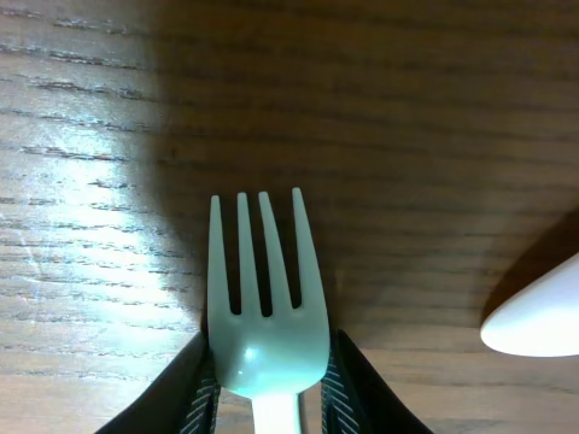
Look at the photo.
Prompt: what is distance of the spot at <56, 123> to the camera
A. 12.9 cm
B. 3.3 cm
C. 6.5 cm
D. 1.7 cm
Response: C

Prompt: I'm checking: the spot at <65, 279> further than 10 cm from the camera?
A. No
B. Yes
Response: A

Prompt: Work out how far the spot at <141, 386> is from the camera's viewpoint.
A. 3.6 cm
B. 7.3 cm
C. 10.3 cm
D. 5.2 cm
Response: C

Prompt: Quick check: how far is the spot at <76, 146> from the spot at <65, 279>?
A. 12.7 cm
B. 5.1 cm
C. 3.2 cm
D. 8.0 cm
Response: C

